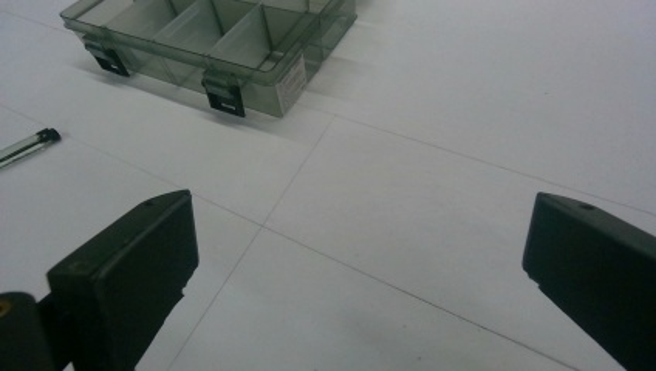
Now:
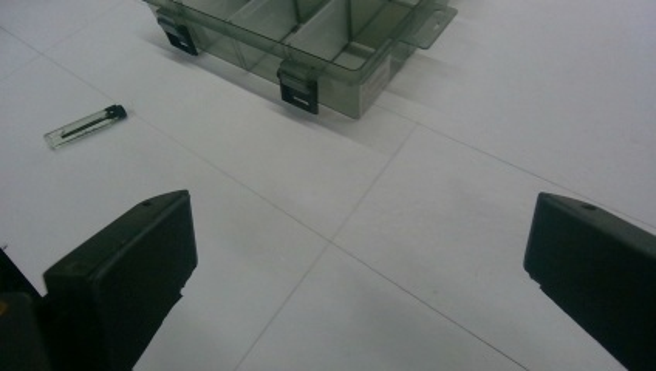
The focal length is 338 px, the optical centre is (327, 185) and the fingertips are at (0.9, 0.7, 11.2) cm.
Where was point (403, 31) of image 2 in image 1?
[311, 36]
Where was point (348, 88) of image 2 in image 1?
[266, 89]
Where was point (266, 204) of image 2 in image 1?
[202, 201]
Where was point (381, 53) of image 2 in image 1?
[292, 55]
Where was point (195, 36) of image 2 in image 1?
[125, 58]
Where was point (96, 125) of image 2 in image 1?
[28, 150]
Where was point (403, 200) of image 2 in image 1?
[326, 182]
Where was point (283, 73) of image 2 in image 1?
[207, 82]
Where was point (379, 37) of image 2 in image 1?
[291, 43]
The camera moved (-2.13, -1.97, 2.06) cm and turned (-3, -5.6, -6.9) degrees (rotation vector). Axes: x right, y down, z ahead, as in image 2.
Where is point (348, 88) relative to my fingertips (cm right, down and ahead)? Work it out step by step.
Match in image 1: (266, 89)
Lens distortion: small
Without the rotation = (266, 89) rotated by (3, 5.6, 6.9) degrees = (312, 66)
Parallax in x = 312 − 348 = -36 px
Pixels from centre = 312 − 327 = -15 px
Depth = (focal length × move right − pixels from centre × move ahead) ÷ parallax = (338 × (-2.13) − (-15) × 2.06) ÷ (-36) = (-719.94 − (-30.9)) ÷ (-36) = -689.04 ÷ (-36) = 19.1 cm
Right of the camera = (x − centre x) × depth ÷ focal length = (348 − 327) × 19.1 ÷ 338 = 1.2 cm
Down from the camera = (y − centre y) × depth ÷ focal length = (88 − 185) × 19.1 ÷ 338 = -5.5 cm
From the fingertips = (right, down, depth) − fingertips = (1.2, -5.5, 19.1) − (0.9, 0.7, 11.2) = (0.3, -6.2, 7.9) cm
Between the fingers? no
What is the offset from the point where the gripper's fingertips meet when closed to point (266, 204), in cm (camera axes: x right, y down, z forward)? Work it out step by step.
Match in image 1: (202, 201)
Lens distortion: small
Without the rotation = (202, 201) rotated by (3, 5.6, 6.9) degrees = (238, 170)
Parallax in y = 170 − 204 = -34 px
Pixels from centre = 170 − 185 = -15 px
Depth = (focal length × move down − pixels from centre × move ahead) ÷ parallax = (338 × (-1.97) − (-15) × 2.06) ÷ (-34) = (-665.86 − (-30.9)) ÷ (-34) = -634.96 ÷ (-34) = 18.7 cm
Right of the camera = (x − centre x) × depth ÷ focal length = (266 − 327) × 18.7 ÷ 338 = -3.4 cm
Down from the camera = (y − centre y) × depth ÷ focal length = (204 − 185) × 18.7 ÷ 338 = 1.1 cm
From the fingertips = (right, down, depth) − fingertips = (-3.4, 1.1, 18.7) − (0.9, 0.7, 11.2) = (-4.3, 0.4, 7.5) cm
Between the fingers? no
